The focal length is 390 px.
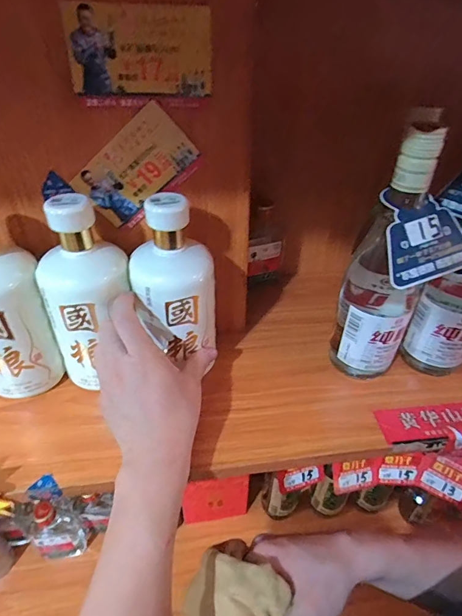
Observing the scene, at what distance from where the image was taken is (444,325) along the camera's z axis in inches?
15.35

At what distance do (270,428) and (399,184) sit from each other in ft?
0.827

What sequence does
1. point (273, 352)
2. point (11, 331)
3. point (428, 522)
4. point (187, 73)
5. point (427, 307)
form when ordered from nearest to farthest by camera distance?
point (187, 73) < point (11, 331) < point (427, 307) < point (273, 352) < point (428, 522)

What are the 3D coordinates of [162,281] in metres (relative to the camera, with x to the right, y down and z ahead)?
(-0.061, -0.024, 0.347)

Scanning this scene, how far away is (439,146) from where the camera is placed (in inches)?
11.65

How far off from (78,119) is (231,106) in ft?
0.426

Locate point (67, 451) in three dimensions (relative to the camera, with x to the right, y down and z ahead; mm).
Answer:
(-149, 131, 357)

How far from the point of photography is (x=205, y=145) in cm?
35.1

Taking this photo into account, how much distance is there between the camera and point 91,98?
316mm

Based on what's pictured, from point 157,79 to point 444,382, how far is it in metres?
0.424

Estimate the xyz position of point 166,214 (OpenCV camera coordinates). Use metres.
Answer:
(-0.054, -0.078, 0.323)

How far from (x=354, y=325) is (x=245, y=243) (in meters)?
0.143

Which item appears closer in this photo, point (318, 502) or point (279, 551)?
point (279, 551)

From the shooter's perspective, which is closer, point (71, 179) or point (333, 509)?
point (71, 179)

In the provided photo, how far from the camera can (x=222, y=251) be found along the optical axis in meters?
0.420

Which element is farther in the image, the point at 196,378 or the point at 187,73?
the point at 196,378

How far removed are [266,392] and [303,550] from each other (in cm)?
14.8

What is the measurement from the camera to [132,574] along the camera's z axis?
0.893 feet

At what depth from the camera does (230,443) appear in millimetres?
369

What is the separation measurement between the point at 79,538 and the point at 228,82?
2.103 feet

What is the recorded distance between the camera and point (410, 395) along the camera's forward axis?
0.420 m

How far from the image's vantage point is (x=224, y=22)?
11.71 inches

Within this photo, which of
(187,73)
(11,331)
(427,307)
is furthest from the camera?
(427,307)
